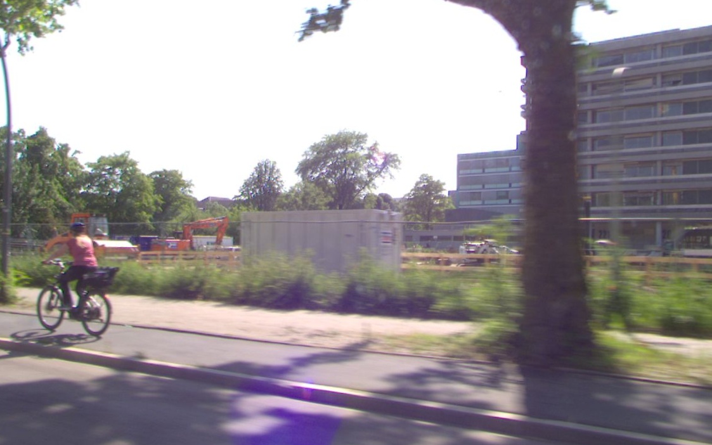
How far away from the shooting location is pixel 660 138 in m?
80.6

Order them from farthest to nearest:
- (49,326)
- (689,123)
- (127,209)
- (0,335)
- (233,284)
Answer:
(689,123) → (127,209) → (233,284) → (49,326) → (0,335)

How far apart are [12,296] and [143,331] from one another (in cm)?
587

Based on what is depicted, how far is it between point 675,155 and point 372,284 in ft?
254

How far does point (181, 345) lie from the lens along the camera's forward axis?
28.8 ft

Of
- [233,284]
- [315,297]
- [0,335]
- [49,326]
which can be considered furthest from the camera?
[233,284]

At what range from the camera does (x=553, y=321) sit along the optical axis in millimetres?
7621

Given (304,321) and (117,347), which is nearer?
(117,347)

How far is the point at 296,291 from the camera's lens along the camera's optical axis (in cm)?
1377

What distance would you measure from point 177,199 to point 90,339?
65545mm

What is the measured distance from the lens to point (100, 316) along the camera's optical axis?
32.3ft

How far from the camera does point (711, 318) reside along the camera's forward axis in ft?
32.7

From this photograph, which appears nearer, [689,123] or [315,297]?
[315,297]

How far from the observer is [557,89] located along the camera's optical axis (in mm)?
8003

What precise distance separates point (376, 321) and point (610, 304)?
4.17 meters

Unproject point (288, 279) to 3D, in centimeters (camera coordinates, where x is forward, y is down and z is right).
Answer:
(1387, 124, -152)

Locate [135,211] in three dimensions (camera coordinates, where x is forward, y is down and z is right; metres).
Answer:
(61.40, -1.03, -21.90)

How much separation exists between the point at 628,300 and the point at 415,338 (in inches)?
175

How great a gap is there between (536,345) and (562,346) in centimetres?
29

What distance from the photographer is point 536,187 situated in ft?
26.2

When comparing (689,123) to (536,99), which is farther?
(689,123)

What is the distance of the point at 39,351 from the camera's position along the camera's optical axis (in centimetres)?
874

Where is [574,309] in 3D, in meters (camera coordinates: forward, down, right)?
(7.70, 1.03, 2.68)
